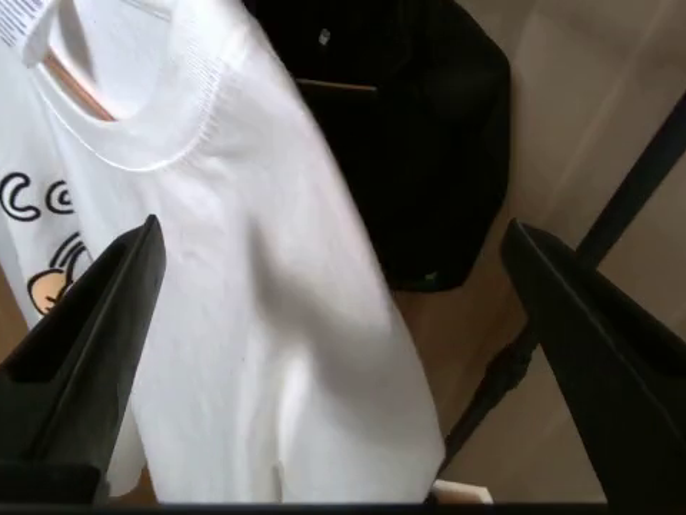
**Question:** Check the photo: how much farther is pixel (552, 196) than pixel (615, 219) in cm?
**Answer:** Something like 33.9 centimetres.

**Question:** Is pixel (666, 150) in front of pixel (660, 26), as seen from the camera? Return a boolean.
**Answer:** true

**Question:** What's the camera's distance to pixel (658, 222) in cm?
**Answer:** Roughly 57.8 centimetres from the viewpoint.

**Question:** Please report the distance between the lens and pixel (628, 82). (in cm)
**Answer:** Looks like 53.5 centimetres.

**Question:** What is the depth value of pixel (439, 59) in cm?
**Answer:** Depth: 50.5 centimetres.

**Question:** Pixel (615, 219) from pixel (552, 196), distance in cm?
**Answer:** Roughly 36.0 centimetres.

